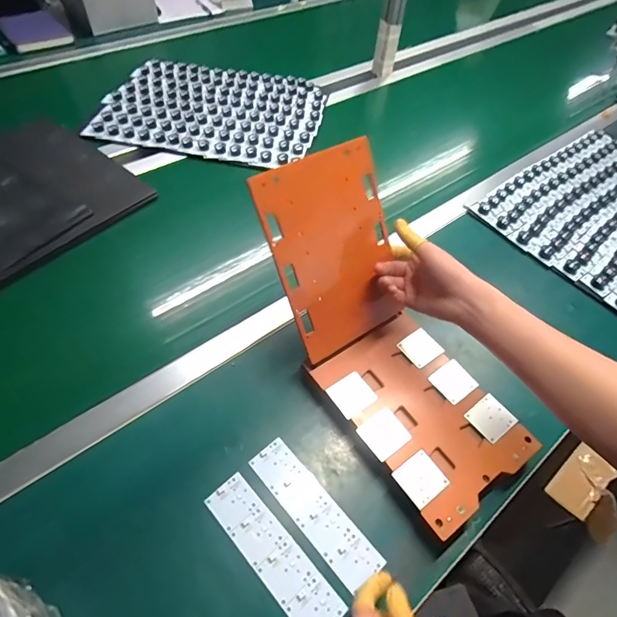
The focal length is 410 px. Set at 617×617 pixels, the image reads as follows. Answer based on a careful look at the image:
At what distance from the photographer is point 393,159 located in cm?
189.5

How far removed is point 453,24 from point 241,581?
2768mm

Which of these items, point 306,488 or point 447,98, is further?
point 447,98

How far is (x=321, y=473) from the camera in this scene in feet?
1.571

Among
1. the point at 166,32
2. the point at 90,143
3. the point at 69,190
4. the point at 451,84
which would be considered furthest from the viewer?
the point at 451,84

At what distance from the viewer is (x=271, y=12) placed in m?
1.251

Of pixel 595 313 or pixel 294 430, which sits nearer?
pixel 294 430

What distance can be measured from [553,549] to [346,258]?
3.284 ft

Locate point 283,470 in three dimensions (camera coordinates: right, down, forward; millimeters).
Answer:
(-29, 189, 478)

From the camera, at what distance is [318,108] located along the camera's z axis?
0.918 metres

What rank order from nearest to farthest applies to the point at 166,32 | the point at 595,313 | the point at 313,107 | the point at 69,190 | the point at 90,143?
the point at 595,313 < the point at 69,190 < the point at 90,143 < the point at 313,107 < the point at 166,32

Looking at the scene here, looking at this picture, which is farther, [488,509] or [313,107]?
[313,107]

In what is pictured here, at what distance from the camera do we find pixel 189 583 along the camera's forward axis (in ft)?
1.385

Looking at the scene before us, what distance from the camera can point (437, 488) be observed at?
44.1cm

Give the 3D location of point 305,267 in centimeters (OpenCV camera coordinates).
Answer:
(-0.3, -4.7, 47.8)

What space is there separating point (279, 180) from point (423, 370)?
298 mm

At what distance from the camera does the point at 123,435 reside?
505 millimetres

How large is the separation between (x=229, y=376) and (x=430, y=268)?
291 millimetres

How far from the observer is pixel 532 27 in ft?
4.206

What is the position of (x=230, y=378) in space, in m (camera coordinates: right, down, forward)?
(-0.104, 0.093, 0.546)

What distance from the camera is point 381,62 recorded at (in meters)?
1.042

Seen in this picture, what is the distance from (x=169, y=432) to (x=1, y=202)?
502 millimetres

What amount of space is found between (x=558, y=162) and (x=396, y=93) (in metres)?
1.112
